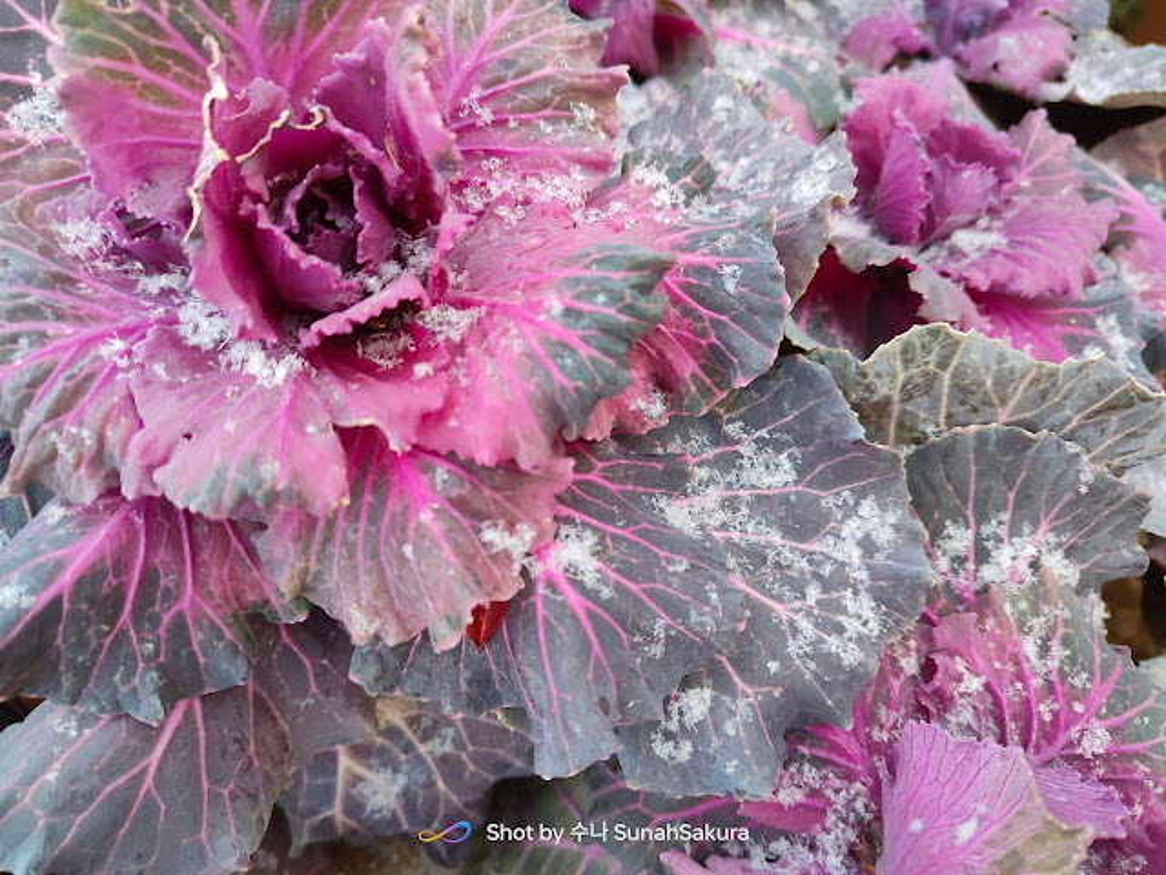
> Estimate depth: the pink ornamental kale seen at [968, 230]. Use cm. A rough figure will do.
36 centimetres
